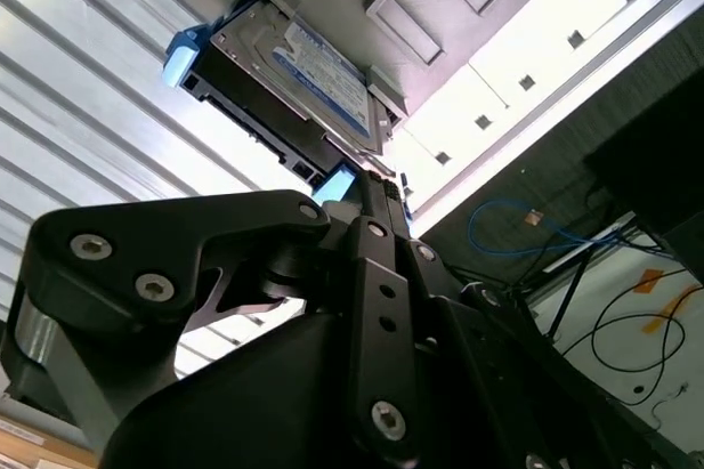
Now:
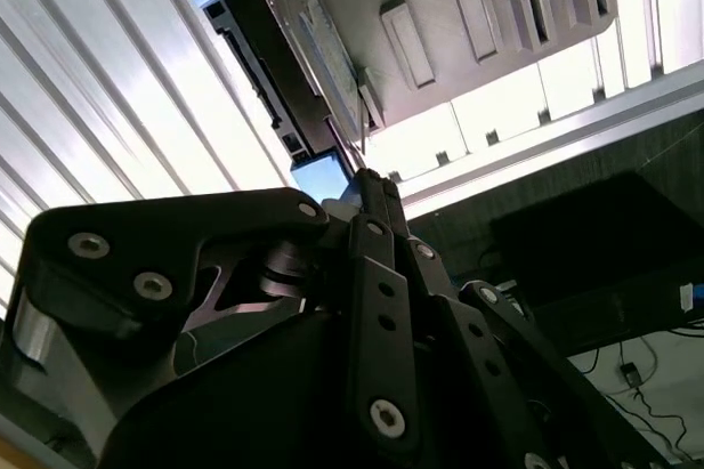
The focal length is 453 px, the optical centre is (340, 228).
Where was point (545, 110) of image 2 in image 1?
[575, 31]
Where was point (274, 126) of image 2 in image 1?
[281, 161]
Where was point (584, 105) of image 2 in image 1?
[617, 8]
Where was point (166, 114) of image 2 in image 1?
[214, 177]
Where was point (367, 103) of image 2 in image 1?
[381, 99]
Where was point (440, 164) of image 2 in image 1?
[483, 129]
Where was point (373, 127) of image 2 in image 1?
[396, 120]
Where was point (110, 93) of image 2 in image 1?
[163, 176]
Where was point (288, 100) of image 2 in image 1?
[284, 134]
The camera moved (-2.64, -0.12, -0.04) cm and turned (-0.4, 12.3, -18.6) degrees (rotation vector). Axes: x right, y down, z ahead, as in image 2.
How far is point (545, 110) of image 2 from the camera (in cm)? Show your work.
Match in image 1: (575, 31)
Lens distortion: small
Corrected for the turn = (575, 31) rotated by (0.4, -12.3, 18.6) degrees = (509, 109)
Shift in x = 509 - 545 = -36 px
Pixels from centre = 509 - 340 = 169 px
Depth = (focal length × move right - pixels from centre × move ahead) / shift = (453 × (-2.64) - 169 × (-0.04)) / (-36) = (-1195.92 - (-6.76)) / (-36) = -1189.16 / (-36) = 33.0 cm
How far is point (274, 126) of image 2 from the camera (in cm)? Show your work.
Match in image 1: (281, 161)
Lens distortion: small
Corrected for the turn = (281, 161) rotated by (0.4, -12.3, 18.6) degrees = (206, 122)
Shift in x = 206 - 274 = -68 px
Pixels from centre = 206 - 340 = -134 px
Depth = (focal length × move right - pixels from centre × move ahead) / shift = (453 × (-2.64) - (-134) × (-0.04)) / (-68) = (-1195.92 - 5.36) / (-68) = -1201.28 / (-68) = 17.7 cm
